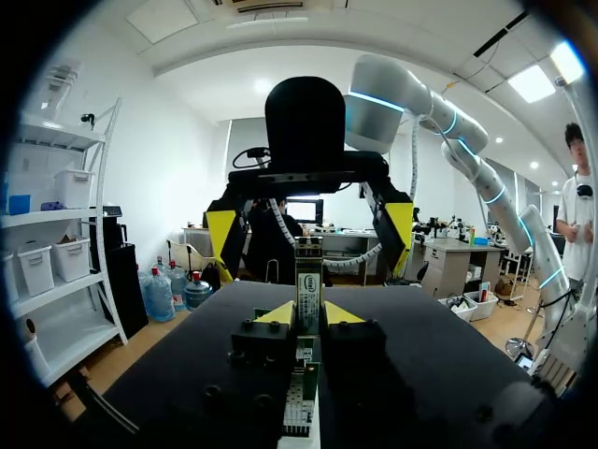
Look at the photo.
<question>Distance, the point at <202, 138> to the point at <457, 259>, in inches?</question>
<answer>150.1 in.</answer>
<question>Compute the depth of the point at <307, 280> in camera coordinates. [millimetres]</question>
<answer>105 mm.</answer>
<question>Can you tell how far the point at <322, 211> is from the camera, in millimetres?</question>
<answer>2768 mm.</answer>
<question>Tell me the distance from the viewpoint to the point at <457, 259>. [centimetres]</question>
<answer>153.3 cm.</answer>
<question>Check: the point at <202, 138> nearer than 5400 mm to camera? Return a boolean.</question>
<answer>True</answer>
